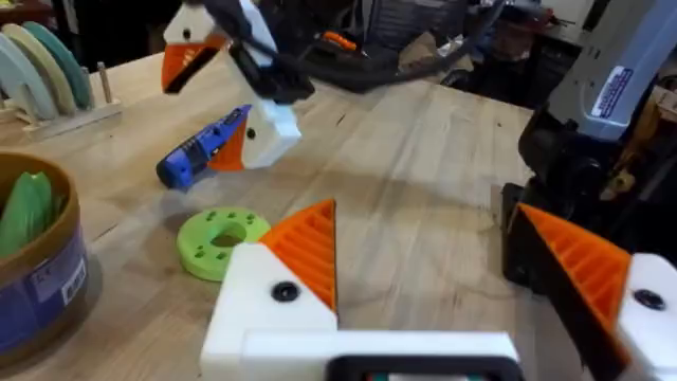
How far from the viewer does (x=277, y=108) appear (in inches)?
13.35

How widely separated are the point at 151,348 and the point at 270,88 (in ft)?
0.73

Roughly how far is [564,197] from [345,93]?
0.49 meters

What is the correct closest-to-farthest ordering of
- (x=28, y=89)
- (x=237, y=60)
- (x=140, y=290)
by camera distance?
(x=237, y=60)
(x=140, y=290)
(x=28, y=89)

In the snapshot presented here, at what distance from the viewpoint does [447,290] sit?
0.39m

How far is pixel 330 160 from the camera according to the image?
56.3cm

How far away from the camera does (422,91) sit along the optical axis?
34.31 inches

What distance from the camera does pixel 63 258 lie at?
258mm

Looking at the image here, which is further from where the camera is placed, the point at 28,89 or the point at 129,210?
the point at 28,89

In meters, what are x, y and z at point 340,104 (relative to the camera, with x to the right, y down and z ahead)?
(0.009, -0.173, 0.740)

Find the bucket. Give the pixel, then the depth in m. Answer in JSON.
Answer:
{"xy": [31, 254], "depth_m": 0.230}

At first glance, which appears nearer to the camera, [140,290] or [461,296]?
[140,290]

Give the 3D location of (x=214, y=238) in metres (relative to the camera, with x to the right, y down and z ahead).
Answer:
(-0.122, 0.044, 0.388)

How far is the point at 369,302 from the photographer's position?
36.1cm

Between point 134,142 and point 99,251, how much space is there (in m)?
0.21

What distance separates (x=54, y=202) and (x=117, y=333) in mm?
110

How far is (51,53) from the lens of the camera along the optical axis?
1.560ft

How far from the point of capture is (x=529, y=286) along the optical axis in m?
0.41
